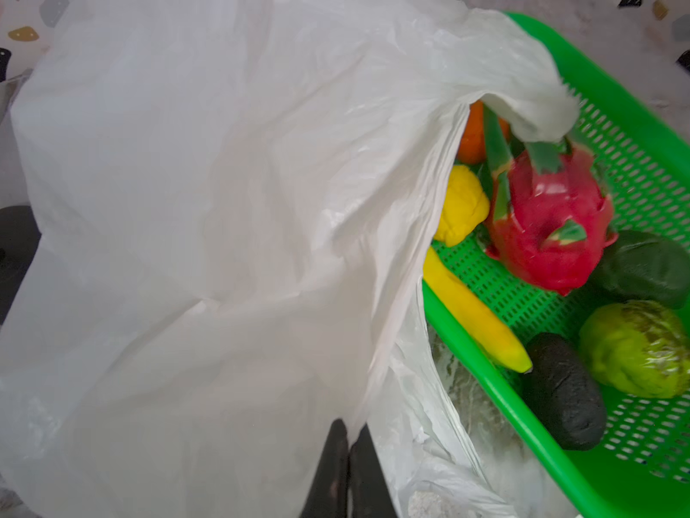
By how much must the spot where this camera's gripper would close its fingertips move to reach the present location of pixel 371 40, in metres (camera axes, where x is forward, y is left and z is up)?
(0.058, -0.011, 0.158)

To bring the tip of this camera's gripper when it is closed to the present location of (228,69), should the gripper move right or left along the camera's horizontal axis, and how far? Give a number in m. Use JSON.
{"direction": "left", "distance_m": 0.069}

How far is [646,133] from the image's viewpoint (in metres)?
0.245

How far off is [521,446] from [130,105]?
1.282 ft

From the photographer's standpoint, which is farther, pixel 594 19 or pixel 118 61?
pixel 594 19

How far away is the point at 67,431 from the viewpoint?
0.206 meters

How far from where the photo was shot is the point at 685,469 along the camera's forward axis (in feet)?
0.620

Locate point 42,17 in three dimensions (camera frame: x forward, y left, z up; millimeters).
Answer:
(354, 348, 261)

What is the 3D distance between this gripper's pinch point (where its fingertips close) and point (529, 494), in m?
0.266

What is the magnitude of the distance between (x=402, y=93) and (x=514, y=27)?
0.077 metres

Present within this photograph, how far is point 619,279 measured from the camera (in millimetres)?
250

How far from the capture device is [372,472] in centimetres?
6.8

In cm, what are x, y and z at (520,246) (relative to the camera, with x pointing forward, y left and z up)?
(24.0, -14.9, 1.0)

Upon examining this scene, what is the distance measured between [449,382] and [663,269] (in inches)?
7.84

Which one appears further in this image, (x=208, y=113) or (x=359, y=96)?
(x=208, y=113)

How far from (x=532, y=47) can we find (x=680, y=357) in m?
0.238

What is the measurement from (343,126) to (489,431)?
27.6cm

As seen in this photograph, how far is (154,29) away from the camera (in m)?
0.168

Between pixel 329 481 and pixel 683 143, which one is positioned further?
pixel 683 143

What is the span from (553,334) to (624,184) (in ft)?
0.494

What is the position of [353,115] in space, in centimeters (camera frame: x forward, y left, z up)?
(15.1, -0.5, 6.9)

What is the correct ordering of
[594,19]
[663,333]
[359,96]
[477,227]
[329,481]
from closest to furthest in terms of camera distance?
1. [329,481]
2. [359,96]
3. [663,333]
4. [477,227]
5. [594,19]

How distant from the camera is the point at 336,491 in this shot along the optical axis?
62 mm

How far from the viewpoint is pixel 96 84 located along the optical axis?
6.83 inches

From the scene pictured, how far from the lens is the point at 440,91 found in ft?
0.489

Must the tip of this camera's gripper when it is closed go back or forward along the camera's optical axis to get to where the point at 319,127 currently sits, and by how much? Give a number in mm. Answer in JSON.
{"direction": "forward", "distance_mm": 62}

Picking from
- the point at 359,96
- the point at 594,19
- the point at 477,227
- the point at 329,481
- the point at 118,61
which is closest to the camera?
the point at 329,481
